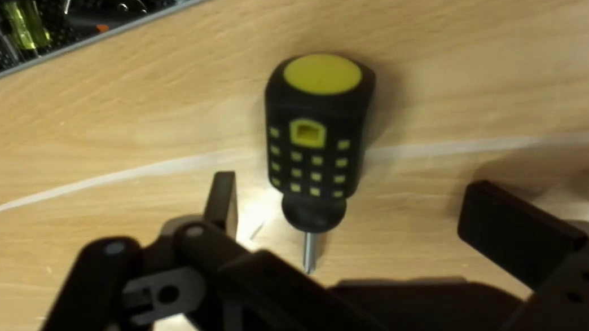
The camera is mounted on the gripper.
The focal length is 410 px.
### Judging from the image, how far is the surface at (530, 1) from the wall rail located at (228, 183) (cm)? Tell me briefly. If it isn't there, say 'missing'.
missing

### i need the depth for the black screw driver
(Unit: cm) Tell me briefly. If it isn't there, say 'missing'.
In camera coordinates, the black screw driver has a depth of 15.0 cm.

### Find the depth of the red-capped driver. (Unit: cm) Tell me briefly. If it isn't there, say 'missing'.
missing

